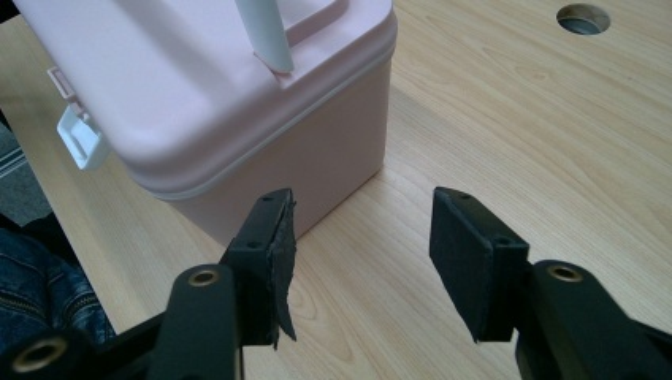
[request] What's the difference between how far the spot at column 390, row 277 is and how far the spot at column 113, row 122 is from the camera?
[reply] ~4.5 in
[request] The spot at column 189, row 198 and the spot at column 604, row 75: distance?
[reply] ~14.8 in
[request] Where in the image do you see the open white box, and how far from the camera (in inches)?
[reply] no open white box visible
